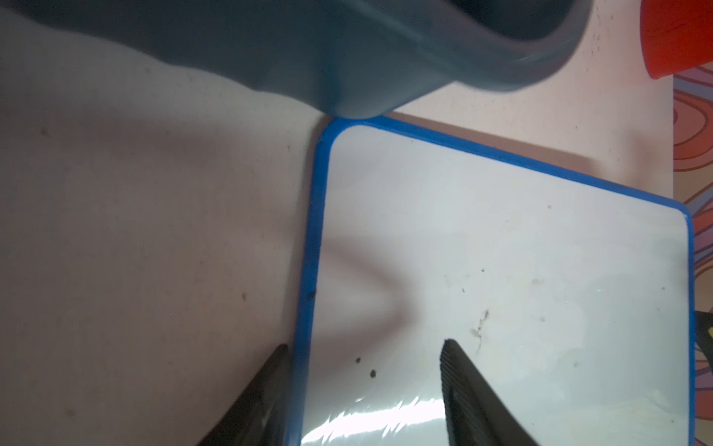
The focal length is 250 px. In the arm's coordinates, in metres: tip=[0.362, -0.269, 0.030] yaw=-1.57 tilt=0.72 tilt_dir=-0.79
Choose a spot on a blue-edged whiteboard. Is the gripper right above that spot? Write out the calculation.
Blue-edged whiteboard: at (476, 245)
Going straight down, the gripper lands at: (337, 344)
Gap right in the picture ≈ 0.086 m
Gap up in the picture ≈ 0.037 m
Picture right, in the arm's axes = (cos(yaw), sin(yaw)) = (cos(-1.57), sin(-1.57)) = (0.001, -1.000)
Picture up, in the arm's axes = (-sin(yaw), cos(yaw)) = (1.000, 0.001)
Move = gap right * picture right + gap up * picture up = 0.086 * (0.001, -1.000) + 0.037 * (1.000, 0.001) = (0.037, -0.086) m
Target = tip + move = (0.362, -0.269) + (0.037, -0.086) = (0.399, -0.355) m
Length of the move = sqrt(0.037^2 + (-0.086)^2) = 0.094 m
Lined up (within 0.02 m)? 0.094 >= 0.02, so no
